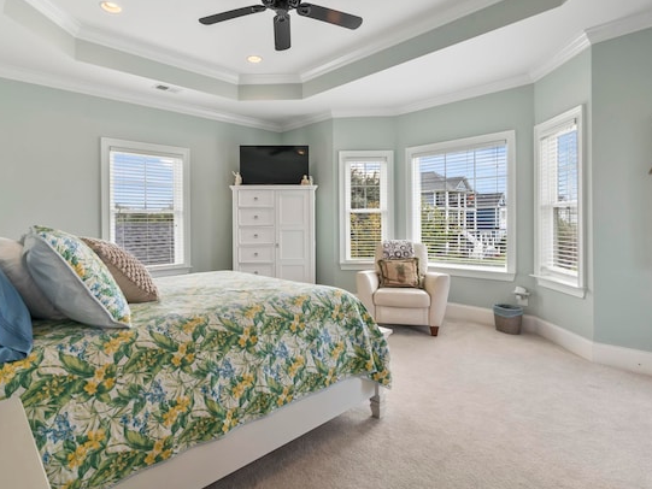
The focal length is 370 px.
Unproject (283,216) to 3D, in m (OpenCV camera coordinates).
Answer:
(-0.56, -0.37, 4.80)

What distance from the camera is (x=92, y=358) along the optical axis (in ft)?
3.97

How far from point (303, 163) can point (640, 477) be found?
14.1 feet

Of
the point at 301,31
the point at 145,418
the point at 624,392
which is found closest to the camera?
the point at 145,418

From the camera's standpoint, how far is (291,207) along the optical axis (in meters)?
4.81

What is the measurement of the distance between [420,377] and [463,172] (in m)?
2.70

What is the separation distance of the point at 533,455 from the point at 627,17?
125 inches

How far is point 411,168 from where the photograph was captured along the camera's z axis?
4873 millimetres

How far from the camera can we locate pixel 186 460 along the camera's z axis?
142 centimetres

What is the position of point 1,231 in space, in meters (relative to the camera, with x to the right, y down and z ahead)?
(-3.02, -0.12, 3.32)

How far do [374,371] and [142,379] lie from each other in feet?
4.19

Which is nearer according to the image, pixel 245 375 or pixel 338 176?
pixel 245 375

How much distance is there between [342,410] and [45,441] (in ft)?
4.56

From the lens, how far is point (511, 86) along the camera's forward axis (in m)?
4.06

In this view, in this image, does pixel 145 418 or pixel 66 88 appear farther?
pixel 66 88

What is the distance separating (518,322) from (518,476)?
8.03 ft

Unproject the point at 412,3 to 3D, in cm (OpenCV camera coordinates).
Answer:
(69, -194, 299)

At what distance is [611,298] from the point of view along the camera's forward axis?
10.1ft

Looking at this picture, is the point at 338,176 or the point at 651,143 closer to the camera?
the point at 651,143

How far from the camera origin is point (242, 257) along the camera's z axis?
15.5 feet

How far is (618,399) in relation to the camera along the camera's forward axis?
2.49 metres

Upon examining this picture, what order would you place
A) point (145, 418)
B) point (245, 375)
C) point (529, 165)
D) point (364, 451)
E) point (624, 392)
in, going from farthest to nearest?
point (529, 165) → point (624, 392) → point (364, 451) → point (245, 375) → point (145, 418)

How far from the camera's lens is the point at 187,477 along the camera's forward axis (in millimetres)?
1428
